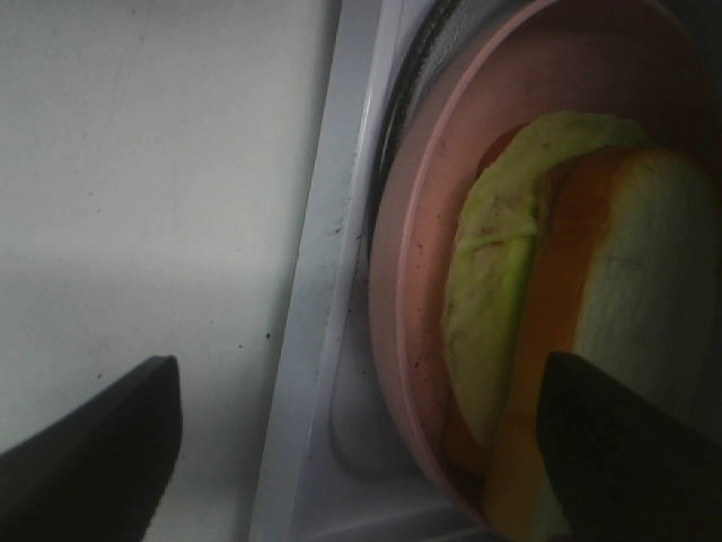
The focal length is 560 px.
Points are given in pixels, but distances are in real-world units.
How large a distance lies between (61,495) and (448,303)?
0.144 metres

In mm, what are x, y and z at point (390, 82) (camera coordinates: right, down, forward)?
(10, -57, 195)

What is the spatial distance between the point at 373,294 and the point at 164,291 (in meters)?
0.083

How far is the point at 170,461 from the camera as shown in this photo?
113 millimetres

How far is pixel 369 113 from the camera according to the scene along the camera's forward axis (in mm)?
189

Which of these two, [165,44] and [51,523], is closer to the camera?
[51,523]

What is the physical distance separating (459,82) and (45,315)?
0.152 metres

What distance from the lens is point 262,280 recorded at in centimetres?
23.1

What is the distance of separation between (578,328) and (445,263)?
0.048 m

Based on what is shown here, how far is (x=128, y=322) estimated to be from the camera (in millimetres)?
204

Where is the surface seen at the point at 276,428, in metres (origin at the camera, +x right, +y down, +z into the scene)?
(-0.031, 0.067, 0.211)

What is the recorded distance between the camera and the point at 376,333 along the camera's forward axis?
176 millimetres

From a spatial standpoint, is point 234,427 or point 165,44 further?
point 234,427

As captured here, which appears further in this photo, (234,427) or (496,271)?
(234,427)

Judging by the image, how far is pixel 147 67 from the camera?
0.642 feet

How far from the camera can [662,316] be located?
20.6 cm

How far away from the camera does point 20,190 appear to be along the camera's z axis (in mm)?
180
